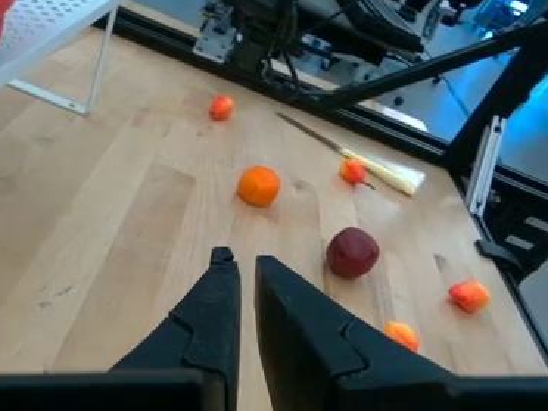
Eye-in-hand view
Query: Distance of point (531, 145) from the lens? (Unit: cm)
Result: Approximately 423.7 cm.
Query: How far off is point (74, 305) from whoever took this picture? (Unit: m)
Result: Approximately 0.309 m.
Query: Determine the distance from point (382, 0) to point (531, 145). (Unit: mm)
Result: Approximately 3578 mm.
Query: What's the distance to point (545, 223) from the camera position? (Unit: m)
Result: Approximately 0.841 m.
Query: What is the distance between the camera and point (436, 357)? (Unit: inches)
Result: Approximately 17.3 in.
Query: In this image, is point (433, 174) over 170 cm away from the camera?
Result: No.
